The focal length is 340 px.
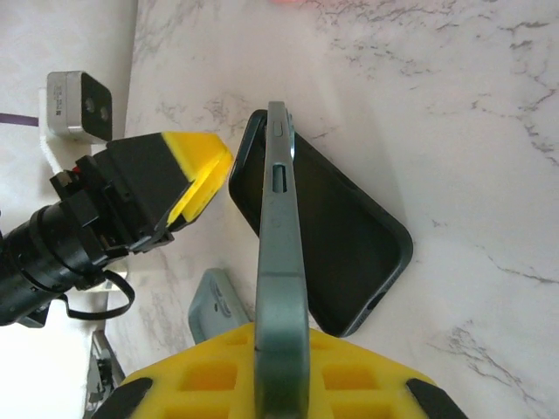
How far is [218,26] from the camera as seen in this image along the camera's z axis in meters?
0.318

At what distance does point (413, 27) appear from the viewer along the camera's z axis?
163mm

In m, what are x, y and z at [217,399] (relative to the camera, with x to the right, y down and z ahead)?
(-0.010, 0.032, 0.058)

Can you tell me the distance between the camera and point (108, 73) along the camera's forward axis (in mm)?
580

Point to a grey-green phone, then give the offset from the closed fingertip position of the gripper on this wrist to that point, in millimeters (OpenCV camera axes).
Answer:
(278, 263), offset (-1, -26, -23)

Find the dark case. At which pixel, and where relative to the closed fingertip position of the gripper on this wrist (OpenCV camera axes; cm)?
(341, 245), offset (3.3, -1.8, 9.3)

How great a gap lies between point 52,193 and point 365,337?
1.877 feet

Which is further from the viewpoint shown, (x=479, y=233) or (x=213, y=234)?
(x=213, y=234)

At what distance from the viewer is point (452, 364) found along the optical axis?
142mm

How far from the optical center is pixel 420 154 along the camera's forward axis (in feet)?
0.517

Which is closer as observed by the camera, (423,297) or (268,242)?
(268,242)

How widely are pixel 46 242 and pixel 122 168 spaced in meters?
0.074

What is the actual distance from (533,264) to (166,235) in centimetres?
22.4

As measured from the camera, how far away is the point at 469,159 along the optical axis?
0.141 metres

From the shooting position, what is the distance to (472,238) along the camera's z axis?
0.453ft

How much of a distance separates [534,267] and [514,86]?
0.068 metres

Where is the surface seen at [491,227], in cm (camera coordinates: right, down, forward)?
(8.3, 0.6, 13.3)

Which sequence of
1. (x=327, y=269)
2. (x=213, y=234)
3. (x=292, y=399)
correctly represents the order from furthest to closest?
(x=213, y=234) → (x=327, y=269) → (x=292, y=399)

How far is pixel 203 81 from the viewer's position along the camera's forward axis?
13.18 inches
